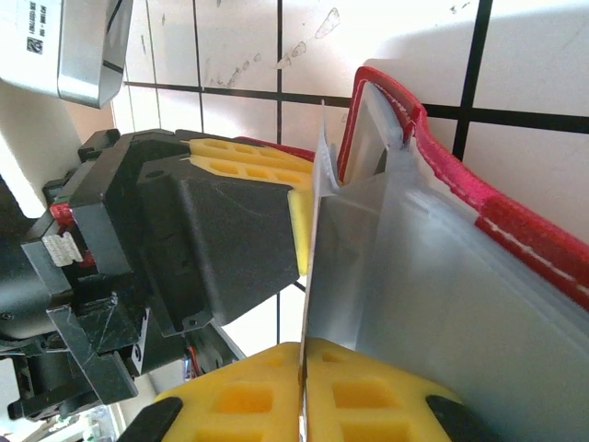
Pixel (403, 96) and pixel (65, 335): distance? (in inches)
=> 4.9
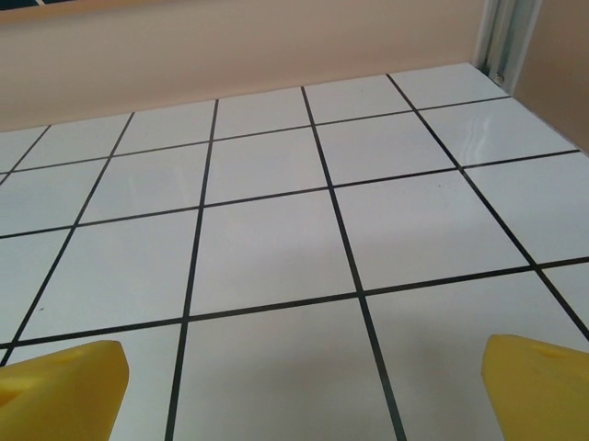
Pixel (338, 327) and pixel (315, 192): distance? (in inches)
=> 4.6
